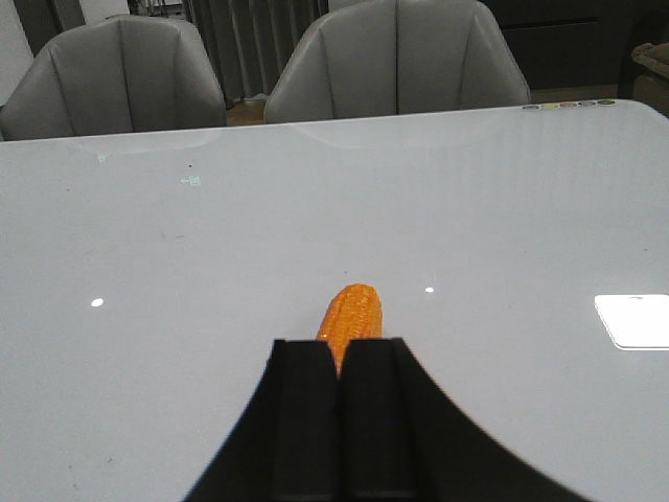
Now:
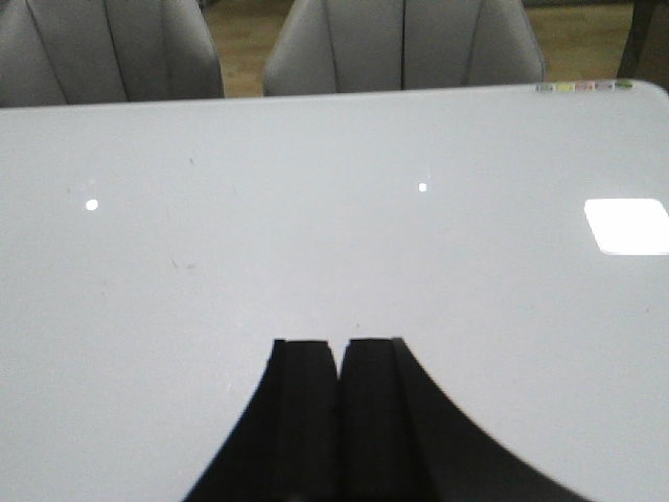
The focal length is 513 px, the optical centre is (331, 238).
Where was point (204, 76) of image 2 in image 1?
[210, 118]
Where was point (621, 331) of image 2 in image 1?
[621, 264]
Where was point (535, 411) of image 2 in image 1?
[533, 326]
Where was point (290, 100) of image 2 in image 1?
[288, 122]
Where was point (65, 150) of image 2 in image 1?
[68, 159]
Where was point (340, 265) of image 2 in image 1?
[329, 226]
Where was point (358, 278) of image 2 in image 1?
[347, 235]
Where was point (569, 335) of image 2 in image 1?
[566, 269]
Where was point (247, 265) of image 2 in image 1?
[235, 229]
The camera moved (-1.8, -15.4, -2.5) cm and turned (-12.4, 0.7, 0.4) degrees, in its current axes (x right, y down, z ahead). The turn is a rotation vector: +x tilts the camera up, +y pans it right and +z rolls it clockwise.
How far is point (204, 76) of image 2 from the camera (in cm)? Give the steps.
Match in image 1: (210, 118)
Lens distortion: small
Corrected for the turn = (210, 118) rotated by (12.4, -0.7, -0.4) degrees = (192, -7)
Shift in y = -7 − 76 = -83 px
Pixels from centre = -7 − 238 = -245 px
Depth = (focal length × move down − pixels from centre × move ahead) / shift = (513 × (-15.4) − (-245) × (-2.5)) / (-83) = (-7900.2 − 612.5) / (-83) = -8512.7 / (-83) = 102.6 cm
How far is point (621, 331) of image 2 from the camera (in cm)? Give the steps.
Match in image 1: (621, 264)
Lens distortion: small
Corrected for the turn = (621, 264) rotated by (12.4, -0.7, -0.4) degrees = (616, 150)
Shift in y = 150 − 331 = -181 px
Pixels from centre = 150 − 238 = -88 px
Depth = (focal length × move down − pixels from centre × move ahead) / shift = (513 × (-15.4) − (-88) × (-2.5)) / (-181) = (-7900.2 − 220) / (-181) = -8120.2 / (-181) = 44.9 cm
